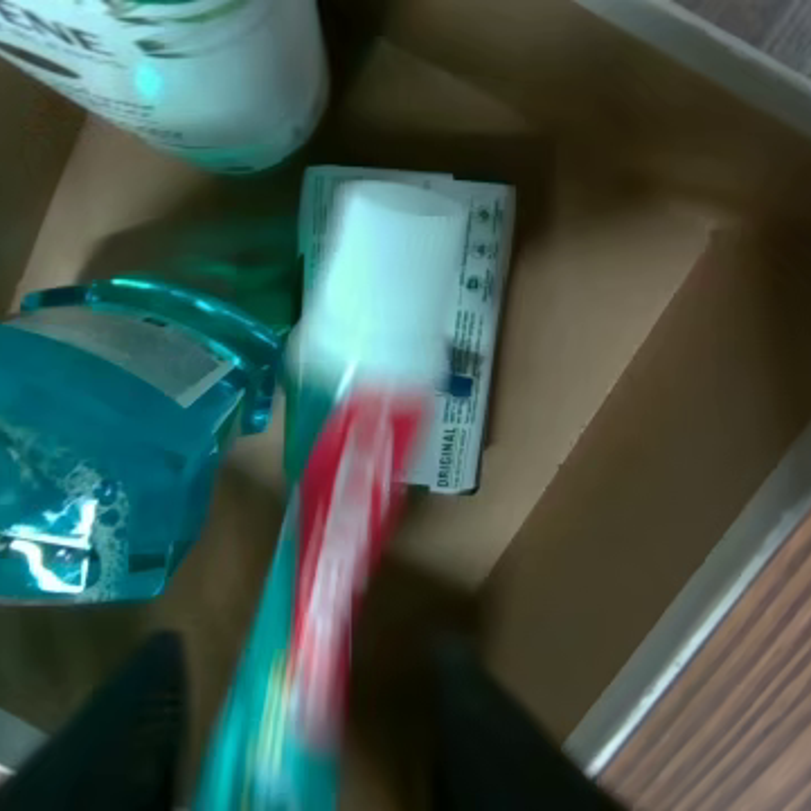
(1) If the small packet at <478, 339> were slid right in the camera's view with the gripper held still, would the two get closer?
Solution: no
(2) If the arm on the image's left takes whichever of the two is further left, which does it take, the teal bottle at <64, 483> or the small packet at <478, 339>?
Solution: the teal bottle
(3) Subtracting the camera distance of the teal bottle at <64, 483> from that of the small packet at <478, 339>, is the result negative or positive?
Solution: positive
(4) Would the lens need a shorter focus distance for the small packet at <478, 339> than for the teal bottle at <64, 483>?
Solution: no
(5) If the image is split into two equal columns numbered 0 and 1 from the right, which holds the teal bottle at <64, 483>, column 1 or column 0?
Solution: column 1
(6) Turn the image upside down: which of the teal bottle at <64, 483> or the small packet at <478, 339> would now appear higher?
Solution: the teal bottle
